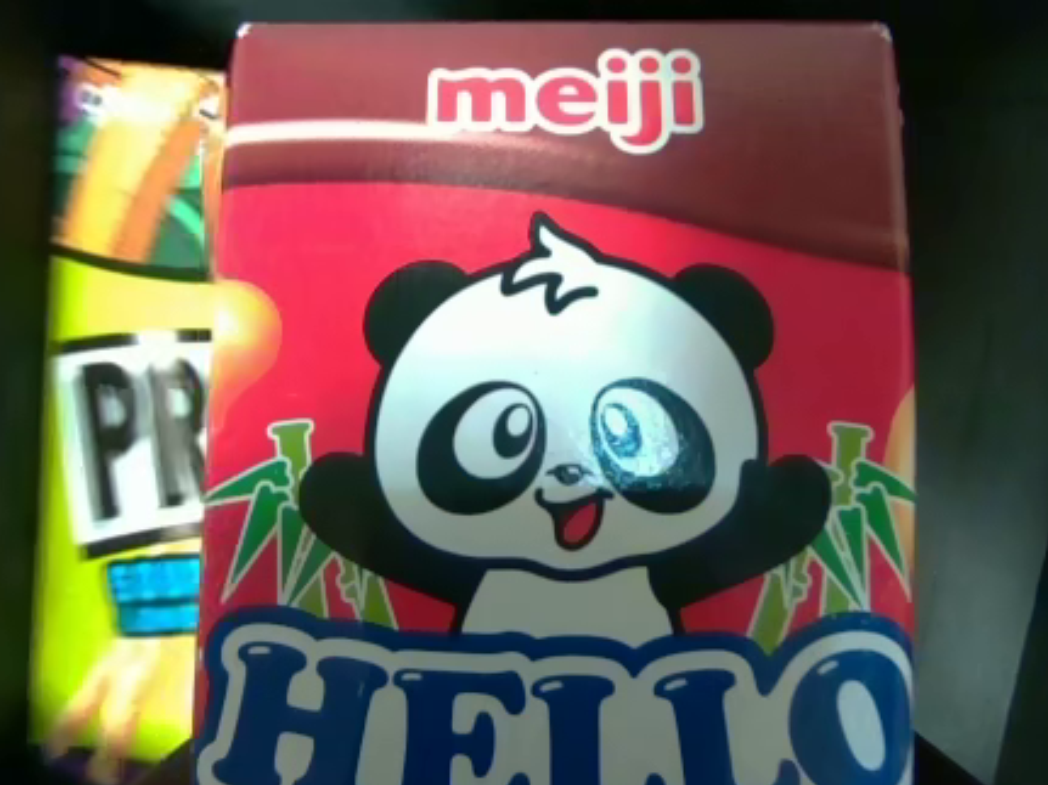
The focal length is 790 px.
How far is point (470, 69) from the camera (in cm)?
6.8
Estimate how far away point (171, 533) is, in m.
0.140
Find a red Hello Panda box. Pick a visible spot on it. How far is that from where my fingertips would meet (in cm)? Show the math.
Where the fingertips would meet: pixel (540, 723), depth ≈ 9.5 cm
Red Hello Panda box: pixel (562, 494), depth ≈ 6.3 cm
Forward = object depth − fingertip depth = 6.3 − 9.5 = -3.2 cm
Right of the fingertips ≈ 0.2 cm
Down from the fingertips ≈ -3.0 cm
Straight-line distance = √(forward² + right² + down²) = √((-3.2)² + 0.2² + (-3.0)²) = 4.4 cm
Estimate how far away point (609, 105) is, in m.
0.068
